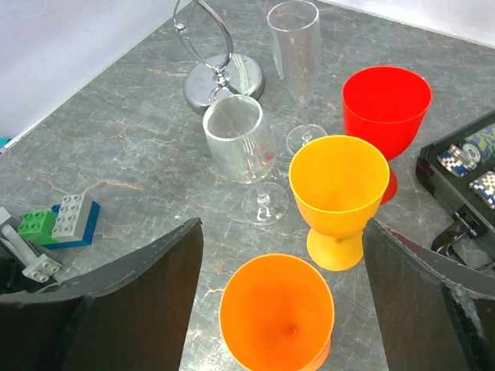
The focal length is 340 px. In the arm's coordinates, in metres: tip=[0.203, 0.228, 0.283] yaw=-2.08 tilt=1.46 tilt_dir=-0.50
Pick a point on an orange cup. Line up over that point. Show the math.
Orange cup: pixel (277, 297)
Going straight down, the gripper lands at: (311, 314)
Gap right in the picture ~ -0.030 m
Gap up in the picture ~ 0.013 m
Picture right, in the arm's axes = (cos(yaw), sin(yaw)) = (cos(-2.08), sin(-2.08)) = (-0.487, -0.873)
Picture up, in the arm's axes = (-sin(yaw), cos(yaw)) = (0.873, -0.487)
Move = gap right * picture right + gap up * picture up = -0.030 * (-0.487, -0.873) + 0.013 * (0.873, -0.487) = (0.026, 0.020) m
Target = tip + move = (0.203, 0.228) + (0.026, 0.020) = (0.229, 0.248) m
Distance to move = sqrt(0.026**2 + 0.020**2) = 0.033 m
Already lined up (within 0.02 m)? 0.033 >= 0.02, so no
